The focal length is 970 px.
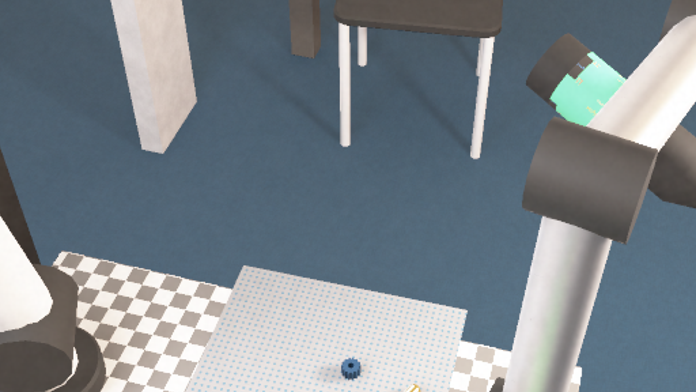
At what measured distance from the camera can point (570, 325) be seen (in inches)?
34.22

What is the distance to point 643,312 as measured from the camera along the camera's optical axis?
94.91 inches

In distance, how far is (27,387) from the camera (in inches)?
47.09

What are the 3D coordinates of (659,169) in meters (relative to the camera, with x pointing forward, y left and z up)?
(1.173, -0.385, 0.032)

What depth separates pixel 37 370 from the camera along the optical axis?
1176 mm

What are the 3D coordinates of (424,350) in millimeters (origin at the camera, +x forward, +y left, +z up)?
(1312, -104, -208)

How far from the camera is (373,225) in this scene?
2.63 metres

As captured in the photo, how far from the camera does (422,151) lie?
282.6cm

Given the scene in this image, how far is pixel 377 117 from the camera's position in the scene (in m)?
2.93

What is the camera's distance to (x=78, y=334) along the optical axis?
1298 mm

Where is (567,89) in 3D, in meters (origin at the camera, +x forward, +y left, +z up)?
(1.212, -0.278, 0.135)

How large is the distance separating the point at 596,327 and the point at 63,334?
154.4 centimetres

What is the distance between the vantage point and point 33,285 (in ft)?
3.74
